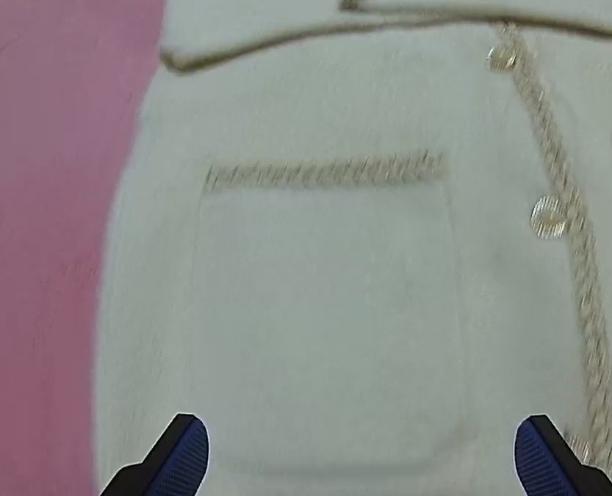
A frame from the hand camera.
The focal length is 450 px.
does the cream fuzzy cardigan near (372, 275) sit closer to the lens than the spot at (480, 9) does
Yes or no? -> yes
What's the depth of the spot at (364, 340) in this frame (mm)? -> 185 mm
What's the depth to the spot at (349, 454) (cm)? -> 16.9 cm
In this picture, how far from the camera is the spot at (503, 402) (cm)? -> 16.1 cm
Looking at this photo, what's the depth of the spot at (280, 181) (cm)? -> 22.3 cm
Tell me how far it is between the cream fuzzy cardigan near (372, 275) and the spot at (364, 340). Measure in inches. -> 1.1 in
